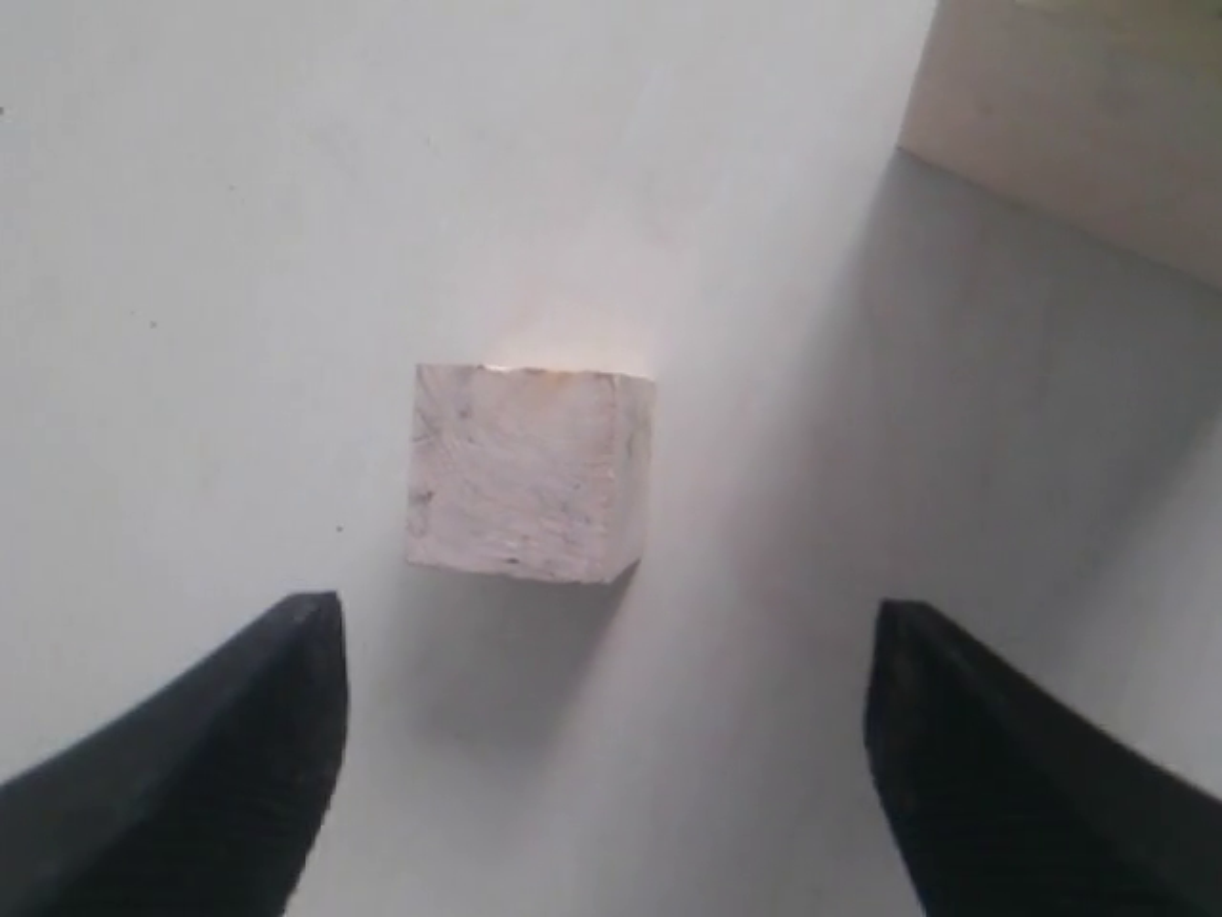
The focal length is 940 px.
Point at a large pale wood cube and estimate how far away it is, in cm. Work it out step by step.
Pixel: (527, 488)
Opposite edges: (523, 578), (536, 370)
Size in pixels = √((536 - 523)² + (578 - 370)²) = 208 px
Actual size ≈ 3.8 cm
Depth = focal length · actual size / size in pixels = 940 · 3.8 / 208 = 17.2 cm
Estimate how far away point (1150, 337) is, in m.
0.185
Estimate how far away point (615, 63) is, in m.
0.208
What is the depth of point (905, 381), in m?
0.195
